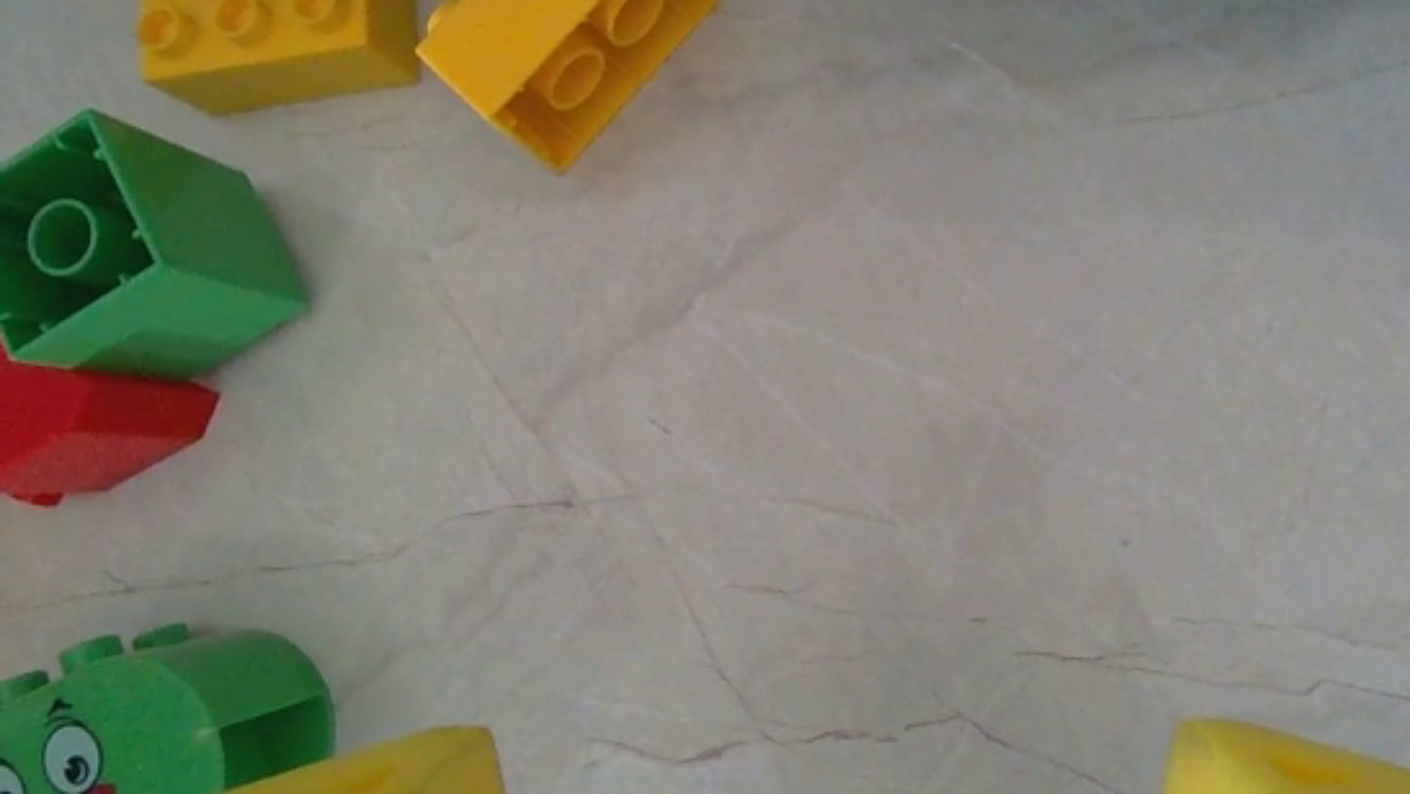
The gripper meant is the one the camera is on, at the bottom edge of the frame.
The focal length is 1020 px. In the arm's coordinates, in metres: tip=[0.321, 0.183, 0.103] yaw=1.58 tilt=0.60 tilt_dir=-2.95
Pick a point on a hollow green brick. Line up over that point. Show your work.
Hollow green brick: pixel (145, 261)
Where the gripper would land: (890, 653)
Offset right in the picture ~ -0.128 m
Offset up in the picture ~ 0.070 m
Picture right, in the arm's axes = (cos(yaw), sin(yaw)) = (cos(1.58), sin(1.58)) = (-0.009, 1.000)
Picture up, in the arm's axes = (-sin(yaw), cos(yaw)) = (-1.000, -0.009)
Move = offset right * picture right + offset up * picture up = -0.128 * (-0.009, 1.000) + 0.070 * (-1.000, -0.009) = (-0.069, -0.129) m
Target = tip + move = (0.321, 0.183) + (-0.069, -0.129) = (0.252, 0.054) m
Length of the move = sqrt((-0.069)**2 + (-0.129)**2) = 0.146 m
Lined up to begin with (within 0.02 m)? 0.146 >= 0.02, so no
